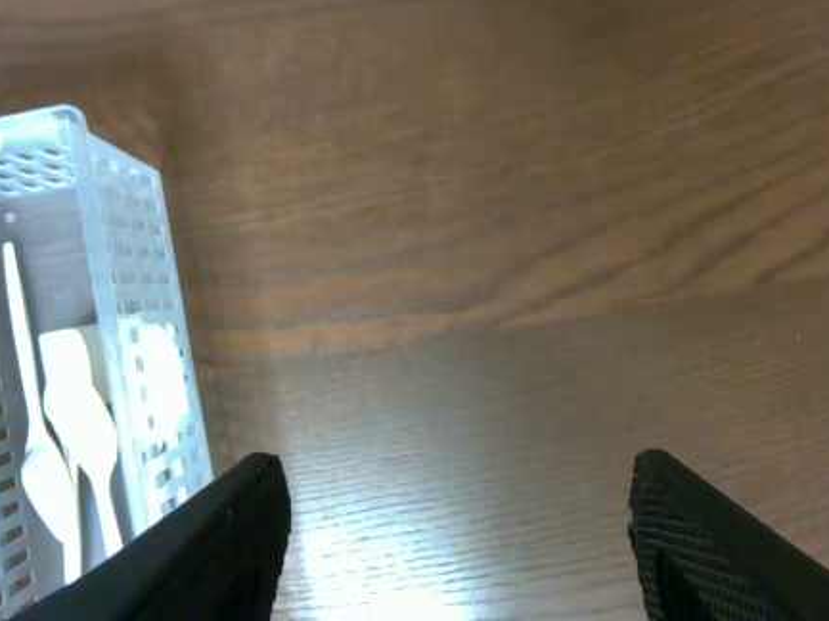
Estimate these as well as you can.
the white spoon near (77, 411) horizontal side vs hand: left
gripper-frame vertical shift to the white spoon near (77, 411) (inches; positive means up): -5.4
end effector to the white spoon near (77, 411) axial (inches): 7.9
